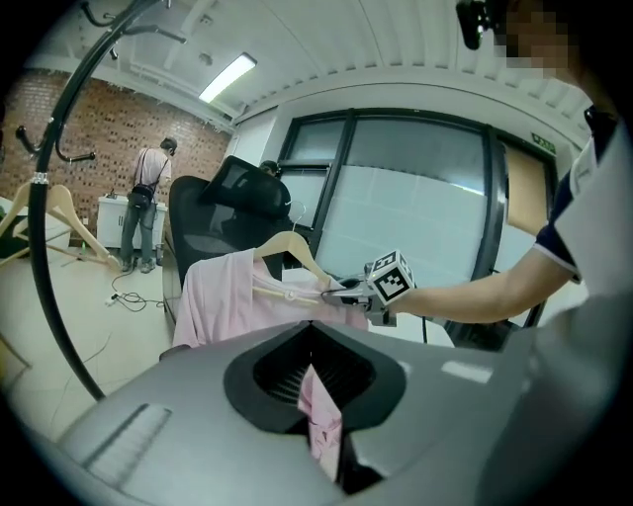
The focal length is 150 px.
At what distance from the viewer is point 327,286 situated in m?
0.35

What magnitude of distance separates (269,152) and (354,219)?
1513 mm

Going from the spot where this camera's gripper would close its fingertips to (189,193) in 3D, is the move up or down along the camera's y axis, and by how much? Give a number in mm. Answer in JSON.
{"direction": "up", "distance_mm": 226}

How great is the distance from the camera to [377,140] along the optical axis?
4.591ft

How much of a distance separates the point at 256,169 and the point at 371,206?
1227mm

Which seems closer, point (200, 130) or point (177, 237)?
point (177, 237)

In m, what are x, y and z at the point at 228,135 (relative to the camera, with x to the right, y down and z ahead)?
(-1.644, -2.286, 2.302)

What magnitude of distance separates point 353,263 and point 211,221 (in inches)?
52.56

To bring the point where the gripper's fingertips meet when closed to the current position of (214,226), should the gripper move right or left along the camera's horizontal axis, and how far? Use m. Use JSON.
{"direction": "left", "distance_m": 0.334}

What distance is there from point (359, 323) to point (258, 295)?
0.25 meters

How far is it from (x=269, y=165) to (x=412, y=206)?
152.5 centimetres

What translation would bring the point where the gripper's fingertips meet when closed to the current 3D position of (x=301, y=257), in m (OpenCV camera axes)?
(-0.032, -0.039, 0.221)

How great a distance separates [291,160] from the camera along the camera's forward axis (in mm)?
1843

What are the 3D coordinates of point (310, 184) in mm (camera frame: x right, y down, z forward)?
(-25, -828, 1761)

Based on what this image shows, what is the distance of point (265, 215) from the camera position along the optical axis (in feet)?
1.97

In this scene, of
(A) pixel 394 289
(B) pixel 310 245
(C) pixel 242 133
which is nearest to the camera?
(A) pixel 394 289

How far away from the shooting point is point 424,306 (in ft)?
0.82

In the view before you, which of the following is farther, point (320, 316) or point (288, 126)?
point (288, 126)

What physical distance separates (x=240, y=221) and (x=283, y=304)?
376mm

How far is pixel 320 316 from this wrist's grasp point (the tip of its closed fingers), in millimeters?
248

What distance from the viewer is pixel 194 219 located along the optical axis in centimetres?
38.5

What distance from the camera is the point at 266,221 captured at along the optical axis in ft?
2.04

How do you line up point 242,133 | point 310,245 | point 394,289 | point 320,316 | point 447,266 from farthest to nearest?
point 242,133
point 310,245
point 447,266
point 320,316
point 394,289

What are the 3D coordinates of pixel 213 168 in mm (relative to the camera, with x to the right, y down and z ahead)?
(-1888, -1580, 2341)

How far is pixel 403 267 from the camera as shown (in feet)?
0.80

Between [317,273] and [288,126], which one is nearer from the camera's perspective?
[317,273]

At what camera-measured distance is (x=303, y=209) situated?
1800 mm
